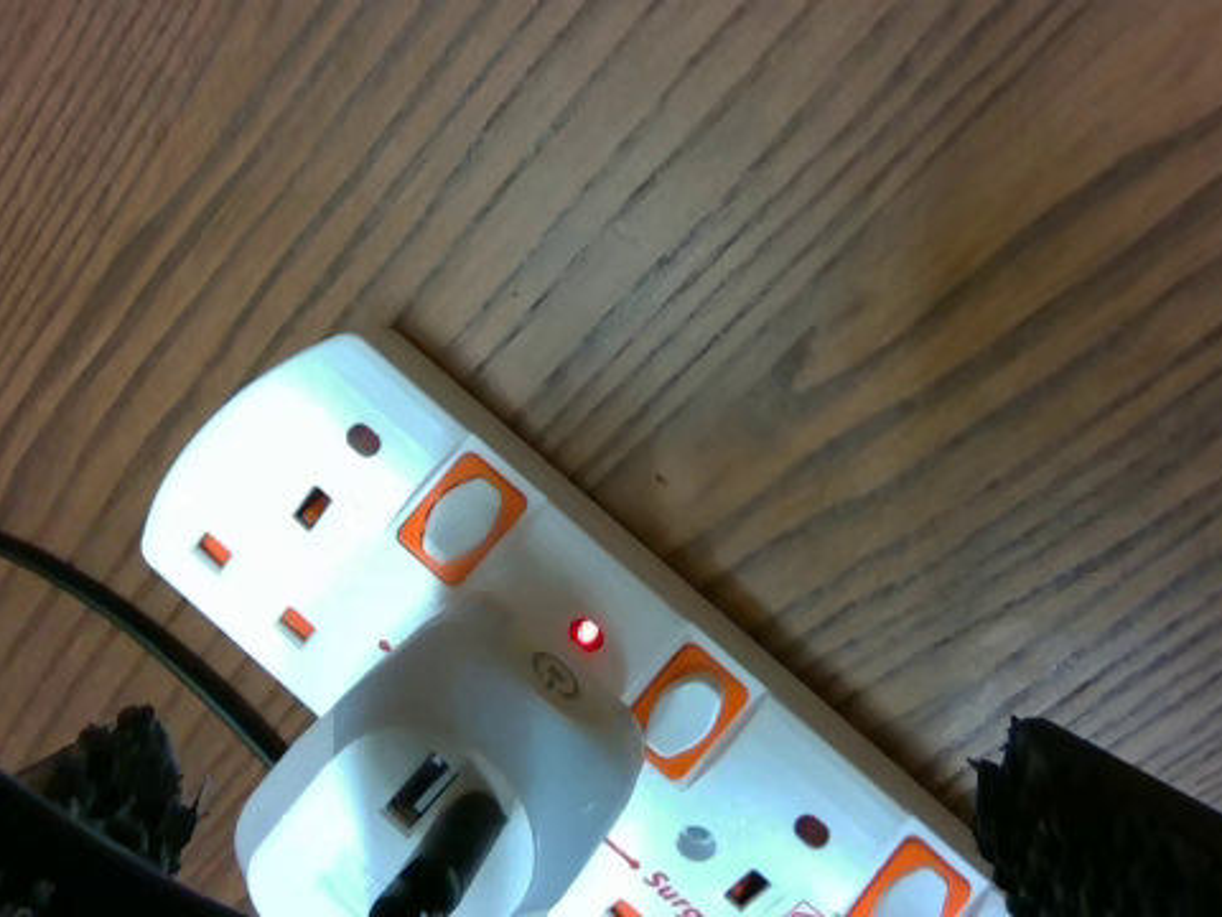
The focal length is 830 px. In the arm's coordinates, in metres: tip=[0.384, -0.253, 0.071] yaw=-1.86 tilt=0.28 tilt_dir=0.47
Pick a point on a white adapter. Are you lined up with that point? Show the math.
White adapter: at (566, 747)
Spot straight below the gripper: (670, 563)
Gap right in the image ≈ -0.012 m
Gap up in the image ≈ -0.019 m
Image right, in the arm's axes = (cos(yaw), sin(yaw)) = (cos(-1.86), sin(-1.86)) = (-0.285, -0.958)
Image up, in the arm's axes = (-sin(yaw), cos(yaw)) = (0.958, -0.285)
Move = gap right · image right + gap up · image up = -0.012 · (-0.285, -0.958) + (-0.019) · (0.958, -0.285) = (-0.015, 0.017) m
New position = tip + move = (0.384, -0.253) + (-0.015, 0.017) = (0.369, -0.236) m
Length of the move = √((-0.015)² + 0.017²) = 0.023 m
Lined up (within 0.02 m)? 0.023 ≥ 0.02, so no
